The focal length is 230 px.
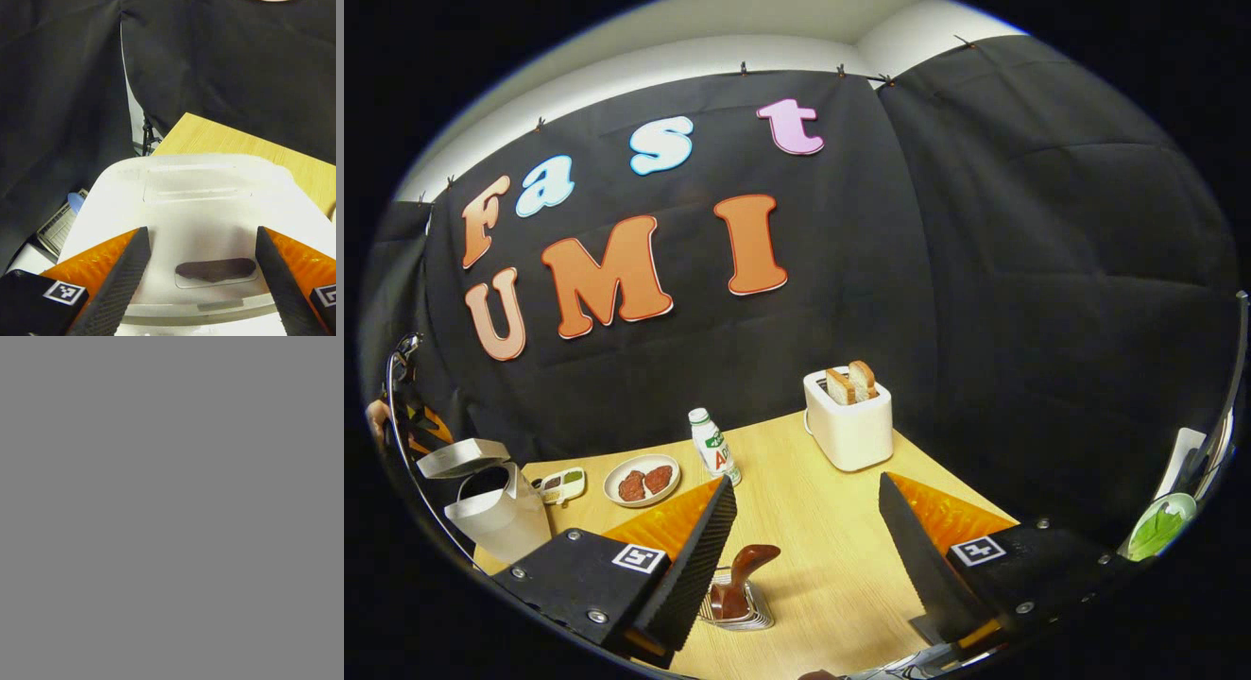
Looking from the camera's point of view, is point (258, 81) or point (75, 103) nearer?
point (258, 81)

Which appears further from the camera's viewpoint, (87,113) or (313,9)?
(87,113)

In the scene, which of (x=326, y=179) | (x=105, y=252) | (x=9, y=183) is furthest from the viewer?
(x=9, y=183)

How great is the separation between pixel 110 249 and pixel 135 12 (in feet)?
2.494

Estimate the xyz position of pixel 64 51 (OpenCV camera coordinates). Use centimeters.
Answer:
(-31.1, -35.6, 52.7)

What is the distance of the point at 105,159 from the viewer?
3.489ft

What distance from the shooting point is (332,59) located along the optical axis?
35.7 centimetres

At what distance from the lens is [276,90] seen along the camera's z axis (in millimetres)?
525

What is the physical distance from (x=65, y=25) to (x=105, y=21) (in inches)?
5.97

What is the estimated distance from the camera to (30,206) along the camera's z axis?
73.6 centimetres

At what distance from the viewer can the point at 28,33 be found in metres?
0.398

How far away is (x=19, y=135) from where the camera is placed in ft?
1.817

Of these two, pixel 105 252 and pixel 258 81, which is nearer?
pixel 105 252

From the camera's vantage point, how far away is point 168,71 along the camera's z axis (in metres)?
0.749

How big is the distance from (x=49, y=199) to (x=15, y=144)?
0.343 m

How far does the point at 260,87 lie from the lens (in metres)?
0.554

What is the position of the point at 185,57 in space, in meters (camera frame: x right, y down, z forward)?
(0.047, -0.394, 0.646)

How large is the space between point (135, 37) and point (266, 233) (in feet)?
2.565

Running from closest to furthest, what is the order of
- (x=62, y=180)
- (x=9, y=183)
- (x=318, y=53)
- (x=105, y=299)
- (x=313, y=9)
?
(x=105, y=299), (x=313, y=9), (x=318, y=53), (x=9, y=183), (x=62, y=180)

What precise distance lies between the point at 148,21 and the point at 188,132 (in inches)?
17.04

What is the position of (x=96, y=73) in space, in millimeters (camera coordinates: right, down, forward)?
(-254, -346, 687)

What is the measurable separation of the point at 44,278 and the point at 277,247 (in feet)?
0.439

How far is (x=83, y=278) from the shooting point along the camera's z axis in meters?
0.101
